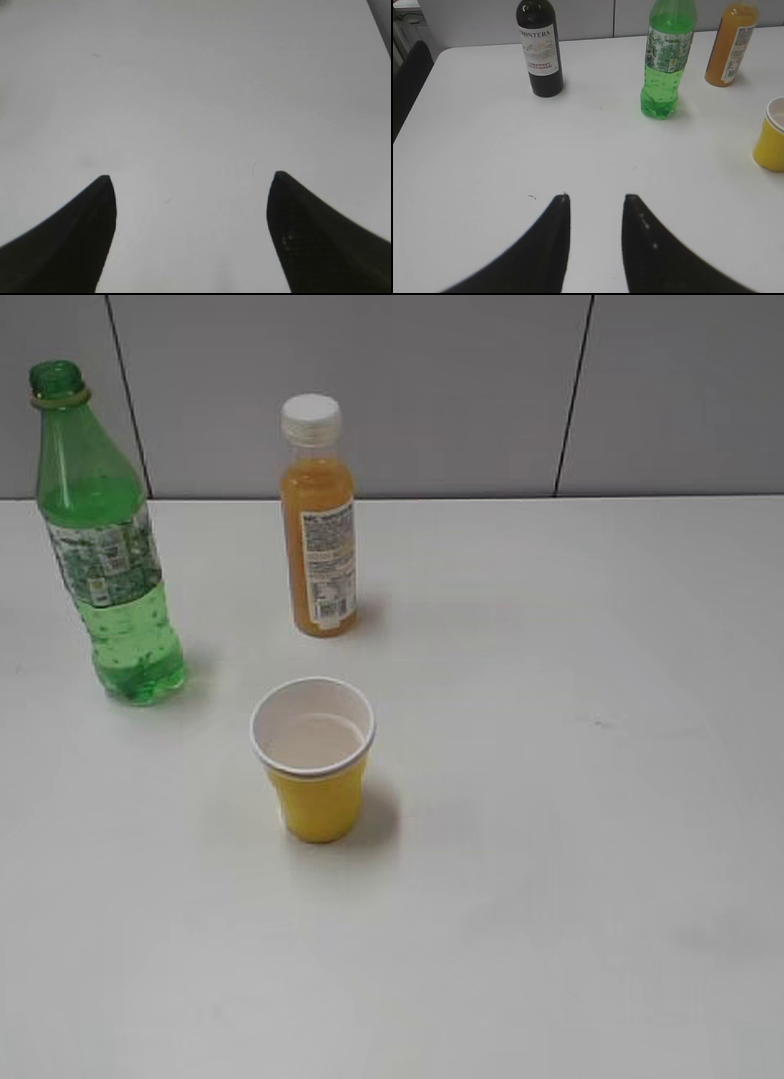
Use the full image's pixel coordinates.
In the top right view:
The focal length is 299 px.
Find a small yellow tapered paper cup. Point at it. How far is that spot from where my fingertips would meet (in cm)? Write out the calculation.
Where the fingertips would meet: pixel (596, 219), depth ~ 12.0 cm
Small yellow tapered paper cup: pixel (770, 137), depth ~ 39.7 cm
Ahead = object depth - fingertip depth = 39.7 - 12.0 = 27.7 cm
Right of the fingertips ~ 23.4 cm
Down from the fingertips ~ -3.3 cm
Total distance = sqrt(ahead**2 + right**2 + down**2) = sqrt(27.7**2 + 23.4**2 + (-3.3)**2) = 36.4 cm
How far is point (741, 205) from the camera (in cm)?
39.5
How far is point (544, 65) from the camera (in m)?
0.507
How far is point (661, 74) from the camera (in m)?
0.442
